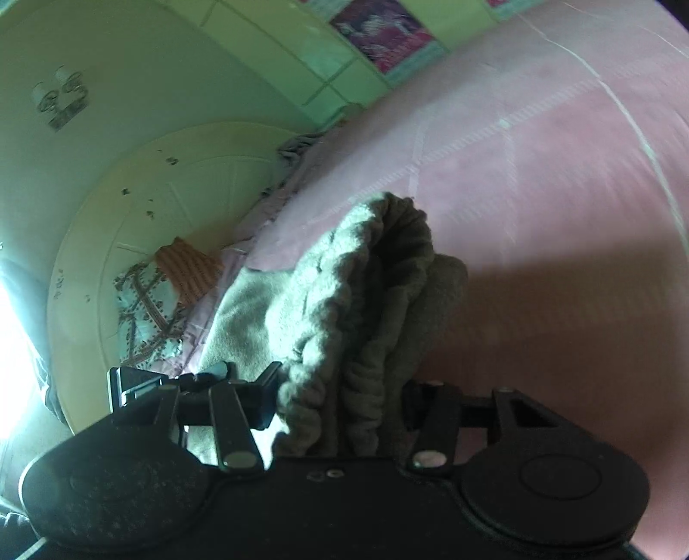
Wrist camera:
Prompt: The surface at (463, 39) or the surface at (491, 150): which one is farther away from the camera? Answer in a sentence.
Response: Of the surface at (463, 39) and the surface at (491, 150), the more distant from the viewpoint is the surface at (463, 39).

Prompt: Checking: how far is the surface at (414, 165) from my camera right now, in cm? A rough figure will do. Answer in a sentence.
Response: Relative to the camera, the surface at (414, 165) sits at a depth of 47 centimeters.

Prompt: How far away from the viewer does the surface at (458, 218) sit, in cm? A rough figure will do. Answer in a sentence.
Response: The estimated depth of the surface at (458, 218) from the camera is 30 centimeters.

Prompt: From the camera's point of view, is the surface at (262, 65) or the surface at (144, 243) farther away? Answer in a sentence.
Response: Between the surface at (144, 243) and the surface at (262, 65), the one lying at greater depth is the surface at (262, 65).

